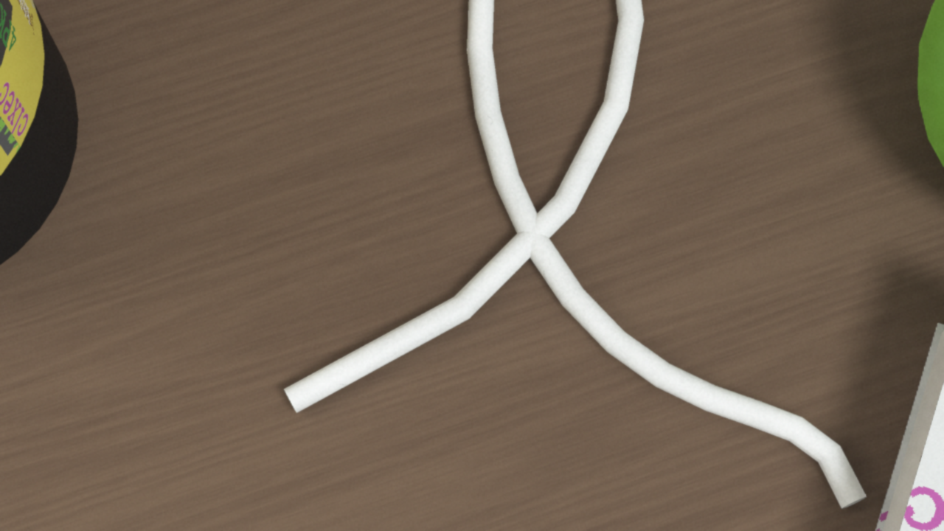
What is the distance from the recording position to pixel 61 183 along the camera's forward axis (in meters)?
0.463

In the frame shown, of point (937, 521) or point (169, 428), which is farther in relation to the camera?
point (169, 428)

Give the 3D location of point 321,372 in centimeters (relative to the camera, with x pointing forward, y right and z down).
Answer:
(44.6, -3.6, 2.6)

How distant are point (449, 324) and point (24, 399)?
0.340 feet

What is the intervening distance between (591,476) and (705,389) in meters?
0.034

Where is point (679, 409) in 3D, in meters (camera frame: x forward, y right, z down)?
(0.450, 0.050, 0.035)

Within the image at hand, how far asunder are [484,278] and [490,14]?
0.230ft

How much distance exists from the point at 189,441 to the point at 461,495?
6.6cm

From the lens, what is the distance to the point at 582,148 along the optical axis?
46.3cm

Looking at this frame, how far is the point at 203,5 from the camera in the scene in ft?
1.576

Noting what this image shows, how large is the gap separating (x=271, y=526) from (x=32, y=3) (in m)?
0.134

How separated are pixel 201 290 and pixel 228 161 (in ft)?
0.111

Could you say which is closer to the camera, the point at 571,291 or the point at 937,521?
the point at 937,521

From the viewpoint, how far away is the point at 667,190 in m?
0.466

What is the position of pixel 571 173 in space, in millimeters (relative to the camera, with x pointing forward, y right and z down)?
(461, 25, -23)

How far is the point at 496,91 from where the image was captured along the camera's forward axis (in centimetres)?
46.9

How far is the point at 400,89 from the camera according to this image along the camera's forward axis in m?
0.474

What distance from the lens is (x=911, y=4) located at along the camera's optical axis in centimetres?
48.1

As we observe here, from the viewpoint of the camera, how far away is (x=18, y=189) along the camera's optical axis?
438mm

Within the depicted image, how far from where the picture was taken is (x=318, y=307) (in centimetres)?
45.7
